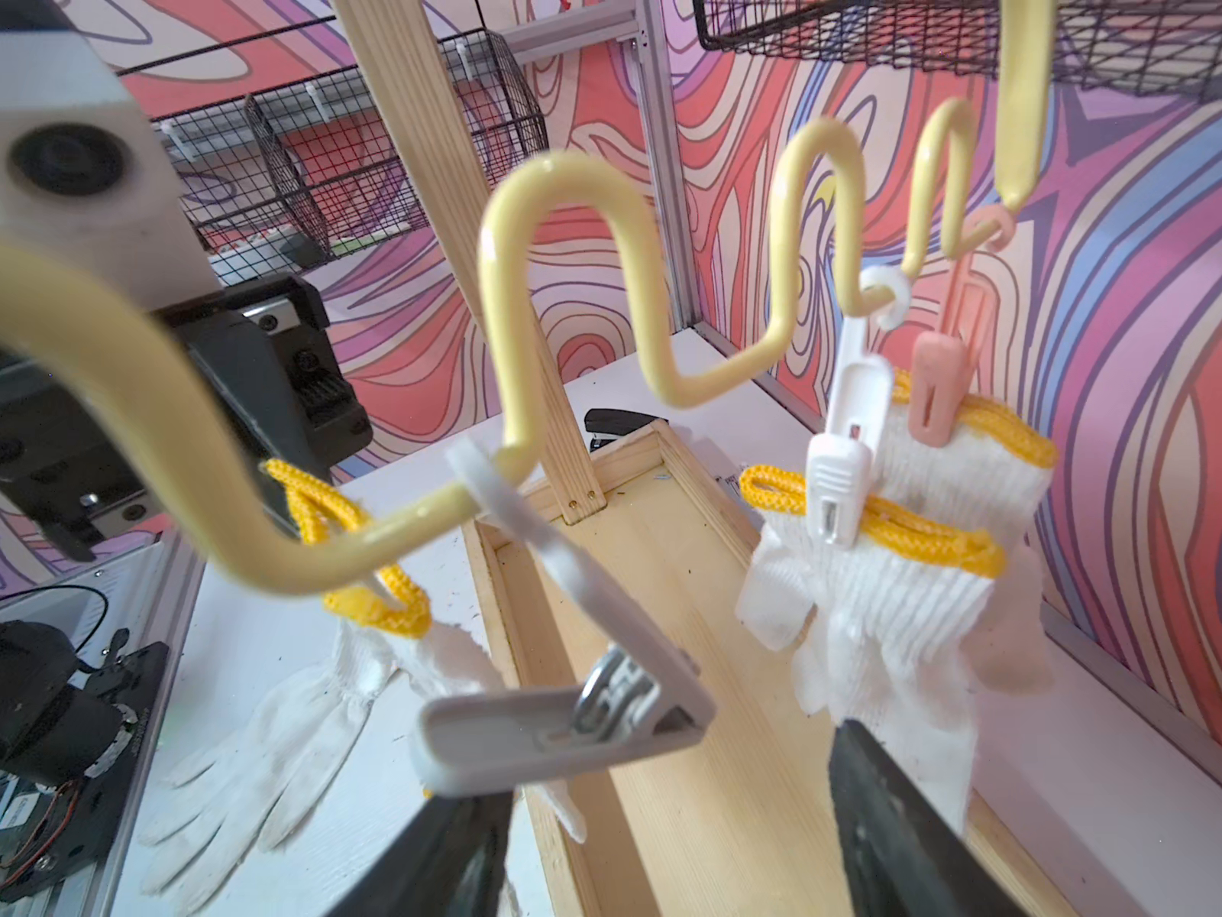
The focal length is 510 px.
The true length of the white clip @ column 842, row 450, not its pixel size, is 51 mm.
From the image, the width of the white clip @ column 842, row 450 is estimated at 14 mm.
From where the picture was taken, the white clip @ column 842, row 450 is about 130 mm away.
